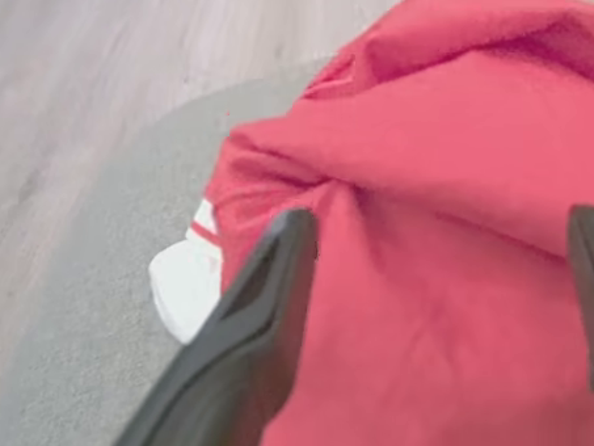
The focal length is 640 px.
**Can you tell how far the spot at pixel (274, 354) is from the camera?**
0.084 m.

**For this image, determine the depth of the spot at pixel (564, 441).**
0.120 m.

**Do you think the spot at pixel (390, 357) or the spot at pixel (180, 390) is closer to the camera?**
The spot at pixel (180, 390).

